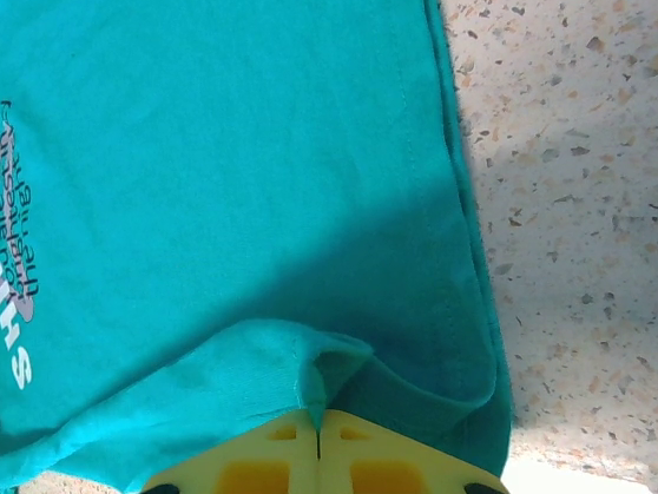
### For this image, determine the depth of the t-shirt located at (206, 176).
A. 30.2 cm B. 47.7 cm C. 75.6 cm D. 19.1 cm
D. 19.1 cm

### How much farther away does the spot at pixel (269, 131) sit than the spot at pixel (460, 408)?
A. 18.5 cm B. 4.5 cm C. 2.2 cm D. 9.1 cm
B. 4.5 cm

### How far is it from the spot at pixel (533, 324) over to the t-shirt located at (206, 176)?
A. 13.5 cm B. 7.6 cm C. 23.8 cm
A. 13.5 cm

